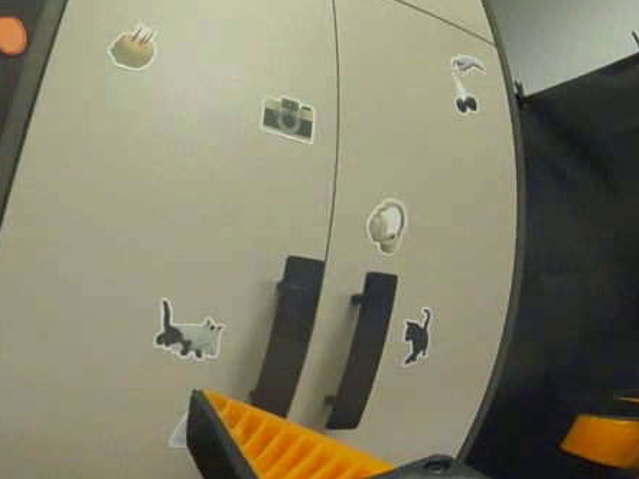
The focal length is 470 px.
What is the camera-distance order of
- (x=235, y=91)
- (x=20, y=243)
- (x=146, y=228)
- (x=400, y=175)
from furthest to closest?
(x=400, y=175)
(x=235, y=91)
(x=146, y=228)
(x=20, y=243)

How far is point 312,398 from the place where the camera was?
15.41 inches

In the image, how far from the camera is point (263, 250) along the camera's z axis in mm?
373

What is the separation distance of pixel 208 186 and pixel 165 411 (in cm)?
20.2

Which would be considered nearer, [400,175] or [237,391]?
[237,391]

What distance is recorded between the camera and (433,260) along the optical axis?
477 mm

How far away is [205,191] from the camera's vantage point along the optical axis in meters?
0.350

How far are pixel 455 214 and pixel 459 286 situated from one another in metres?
0.085

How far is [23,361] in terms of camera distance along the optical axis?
26.7 cm

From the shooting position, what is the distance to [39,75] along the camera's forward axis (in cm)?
28.5

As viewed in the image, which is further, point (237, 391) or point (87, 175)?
point (237, 391)

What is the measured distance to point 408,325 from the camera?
453 millimetres

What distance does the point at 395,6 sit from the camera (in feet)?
1.766

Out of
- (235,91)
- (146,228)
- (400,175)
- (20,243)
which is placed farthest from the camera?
(400,175)

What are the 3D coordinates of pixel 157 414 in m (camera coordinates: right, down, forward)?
(-0.107, 0.156, 0.320)

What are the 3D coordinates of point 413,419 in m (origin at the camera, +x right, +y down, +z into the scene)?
(0.122, 0.207, 0.455)

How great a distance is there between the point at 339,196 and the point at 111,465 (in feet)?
1.033

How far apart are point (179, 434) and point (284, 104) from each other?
0.327 m

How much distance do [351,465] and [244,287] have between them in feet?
0.849

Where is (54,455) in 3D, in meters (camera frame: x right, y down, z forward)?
(-0.172, 0.196, 0.276)

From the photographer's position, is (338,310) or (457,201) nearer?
(338,310)

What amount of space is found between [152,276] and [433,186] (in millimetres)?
312

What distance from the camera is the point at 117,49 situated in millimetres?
324
